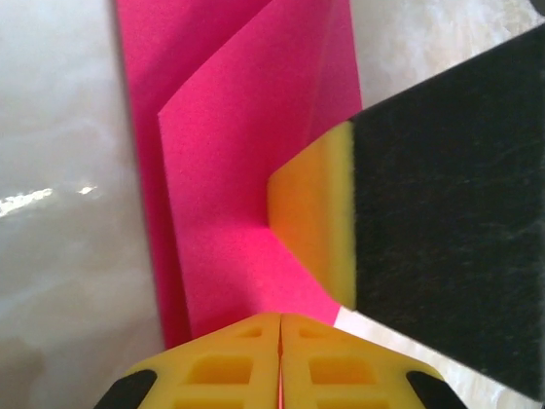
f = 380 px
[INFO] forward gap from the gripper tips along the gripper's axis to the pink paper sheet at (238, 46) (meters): 0.044
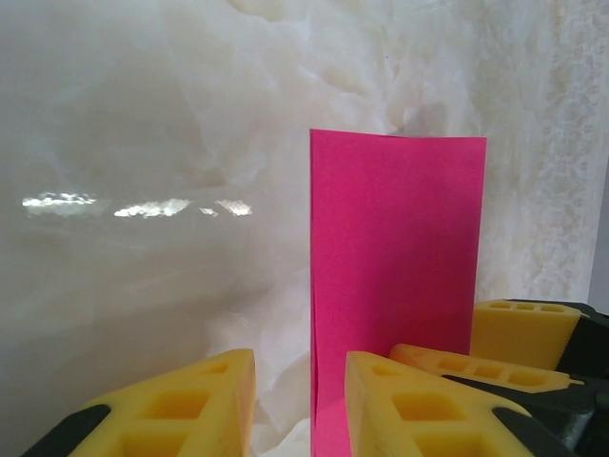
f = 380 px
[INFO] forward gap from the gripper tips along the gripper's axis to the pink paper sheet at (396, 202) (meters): 0.067
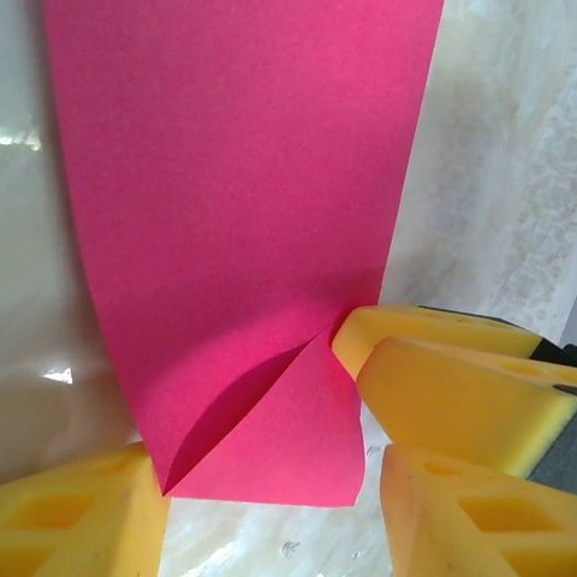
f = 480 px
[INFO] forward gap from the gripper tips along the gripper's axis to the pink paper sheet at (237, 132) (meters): 0.022
